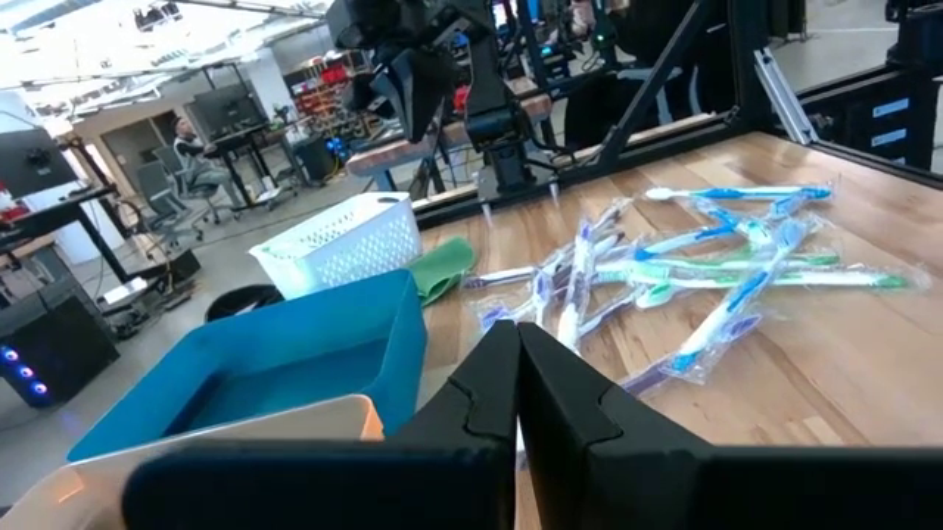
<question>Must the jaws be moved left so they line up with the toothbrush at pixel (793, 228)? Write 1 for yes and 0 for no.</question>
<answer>0</answer>
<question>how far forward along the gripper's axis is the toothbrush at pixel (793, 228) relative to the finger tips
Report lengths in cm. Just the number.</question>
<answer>29.3</answer>
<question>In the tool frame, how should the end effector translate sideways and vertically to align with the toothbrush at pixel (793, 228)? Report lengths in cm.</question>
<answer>25.8 to the right, 4.9 down</answer>
